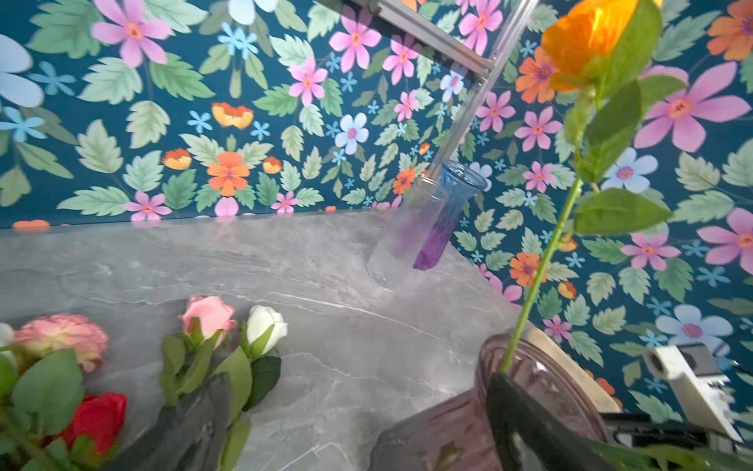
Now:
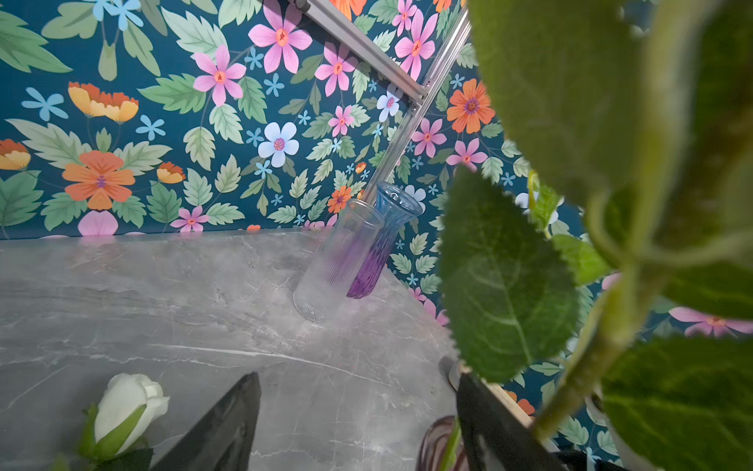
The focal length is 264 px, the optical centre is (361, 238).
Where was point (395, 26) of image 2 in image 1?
[459, 5]
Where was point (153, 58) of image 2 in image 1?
[263, 76]
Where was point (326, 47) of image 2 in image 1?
[393, 40]
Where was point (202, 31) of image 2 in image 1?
[296, 47]
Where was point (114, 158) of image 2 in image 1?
[237, 156]
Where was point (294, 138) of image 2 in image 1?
[365, 127]
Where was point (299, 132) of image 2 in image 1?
[369, 121]
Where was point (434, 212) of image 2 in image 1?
[501, 188]
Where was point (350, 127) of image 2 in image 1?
[414, 111]
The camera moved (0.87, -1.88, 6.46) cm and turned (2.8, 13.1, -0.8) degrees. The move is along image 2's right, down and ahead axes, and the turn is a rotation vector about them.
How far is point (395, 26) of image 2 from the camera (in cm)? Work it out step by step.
Match in image 1: (459, 5)
Lens distortion: small, but non-square pixels can throw off triangulation
Depth ≈ 52.6 cm
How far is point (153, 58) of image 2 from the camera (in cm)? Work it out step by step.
Match in image 1: (263, 76)
Lens distortion: small, but non-square pixels can throw off triangulation
Depth ≈ 33.0 cm
